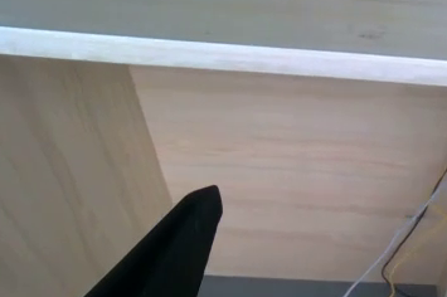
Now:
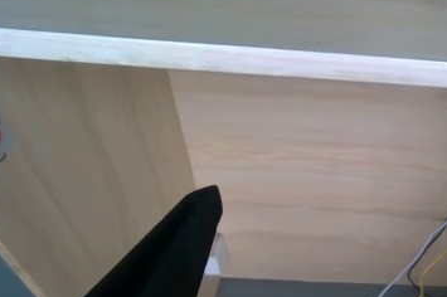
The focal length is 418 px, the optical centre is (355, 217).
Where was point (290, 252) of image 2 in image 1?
[263, 249]
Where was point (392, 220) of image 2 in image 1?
[362, 218]
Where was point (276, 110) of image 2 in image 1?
[240, 106]
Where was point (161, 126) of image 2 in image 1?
[122, 122]
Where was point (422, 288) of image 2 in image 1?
[393, 286]
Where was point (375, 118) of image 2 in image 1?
[339, 115]
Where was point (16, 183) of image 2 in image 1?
out of view
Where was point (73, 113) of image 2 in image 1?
[15, 107]
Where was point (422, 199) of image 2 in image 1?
[391, 196]
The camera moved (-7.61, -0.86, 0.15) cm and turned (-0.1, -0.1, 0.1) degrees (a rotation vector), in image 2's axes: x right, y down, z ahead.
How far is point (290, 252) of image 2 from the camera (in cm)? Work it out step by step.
In image 1: (263, 249)
Lens distortion: small
With the camera's turn undone = (263, 249) rotated by (0.1, 0.1, -0.1) degrees = (264, 248)
Disparity in x = 264 - 290 = -26 px
Pixels from centre = 264 - 355 = -91 px
Depth = (focal length * move right - pixels from centre * move ahead) / disparity = (418 * (-7.61) - (-91) * 0.15) / (-26) = (-3180.98 - (-13.65)) / (-26) = -3167.33 / (-26) = 121.8 cm
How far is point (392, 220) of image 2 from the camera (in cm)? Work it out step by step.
In image 1: (362, 218)
Lens distortion: small
With the camera's turn undone = (362, 218) rotated by (0.1, 0.1, -0.1) degrees = (363, 217)
Disparity in x = 363 - 392 = -29 px
Pixels from centre = 363 - 355 = 8 px
Depth = (focal length * move right - pixels from centre * move ahead) / disparity = (418 * (-7.61) - 8 * 0.15) / (-29) = (-3180.98 - 1.2) / (-29) = -3182.18 / (-29) = 109.7 cm
